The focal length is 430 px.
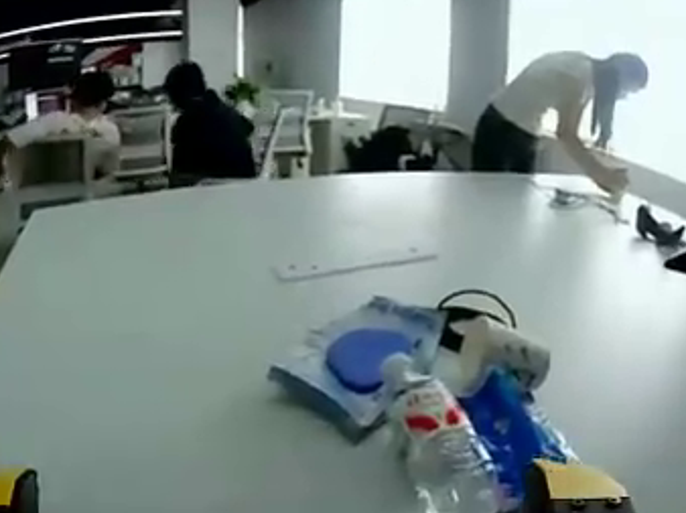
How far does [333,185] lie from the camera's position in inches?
46.05

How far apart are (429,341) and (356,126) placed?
10.519ft

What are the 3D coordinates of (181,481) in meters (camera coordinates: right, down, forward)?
(-0.117, 0.171, 0.277)

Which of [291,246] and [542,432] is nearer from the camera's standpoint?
[542,432]

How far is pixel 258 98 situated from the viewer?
3.314 metres

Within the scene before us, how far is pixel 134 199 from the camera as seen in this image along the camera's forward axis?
0.972 metres

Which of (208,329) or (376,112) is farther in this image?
(376,112)

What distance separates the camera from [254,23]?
586.9 cm

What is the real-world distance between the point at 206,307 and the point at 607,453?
497mm

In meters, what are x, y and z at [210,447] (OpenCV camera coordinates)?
(-0.105, 0.156, 0.316)

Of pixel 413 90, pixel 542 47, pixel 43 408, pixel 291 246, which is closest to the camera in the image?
pixel 43 408

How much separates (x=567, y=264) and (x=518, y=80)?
4.041ft

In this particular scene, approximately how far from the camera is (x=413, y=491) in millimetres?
296

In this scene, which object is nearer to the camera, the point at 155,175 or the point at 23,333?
the point at 23,333

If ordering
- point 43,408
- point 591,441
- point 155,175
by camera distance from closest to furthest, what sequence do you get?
1. point 43,408
2. point 591,441
3. point 155,175

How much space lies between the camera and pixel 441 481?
283mm

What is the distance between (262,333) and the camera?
480 millimetres

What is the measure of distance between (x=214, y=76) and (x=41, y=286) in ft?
18.237

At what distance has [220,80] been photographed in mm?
5375

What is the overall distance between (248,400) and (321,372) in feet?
0.255

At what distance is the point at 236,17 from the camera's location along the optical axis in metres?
5.199

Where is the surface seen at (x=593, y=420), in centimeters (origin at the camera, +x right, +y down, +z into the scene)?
(27.2, 16.1, 37.5)

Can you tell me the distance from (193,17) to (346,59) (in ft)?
7.755
